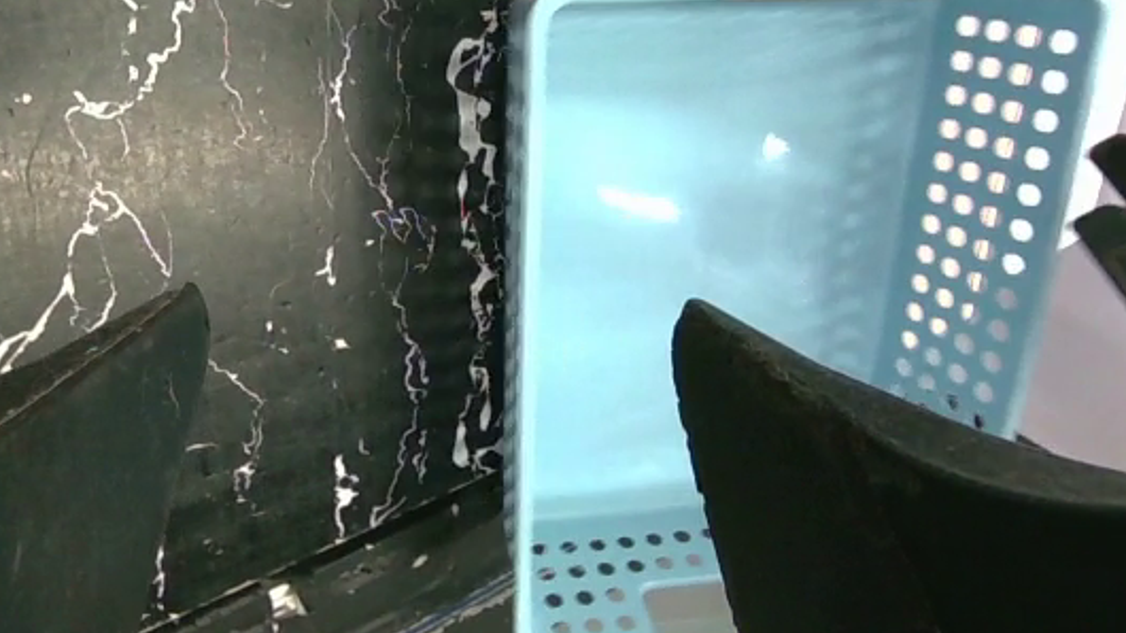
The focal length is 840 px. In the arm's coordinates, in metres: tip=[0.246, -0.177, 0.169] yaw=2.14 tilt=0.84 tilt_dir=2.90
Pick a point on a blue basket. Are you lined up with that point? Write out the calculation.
Blue basket: at (823, 149)
Going straight down, the gripper lands at: (139, 139)
Offset right in the picture ≈ 0.271 m
Offset up in the picture ≈ -0.031 m
Picture right, in the arm's axes = (cos(yaw), sin(yaw)) = (cos(2.14), sin(2.14)) = (-0.539, 0.842)
Picture up, in the arm's axes = (-sin(yaw), cos(yaw)) = (-0.842, -0.539)
Move = offset right × picture right + offset up × picture up = 0.271 × (-0.539, 0.842) + (-0.031) × (-0.842, -0.539) = (-0.120, 0.245) m
New position = tip + move = (0.246, -0.177) + (-0.120, 0.245) = (0.126, 0.068) m
Distance to move = √((-0.120)² + 0.245²) = 0.273 m
Lined up (within 0.02 m)? 0.273 ≥ 0.02, so no
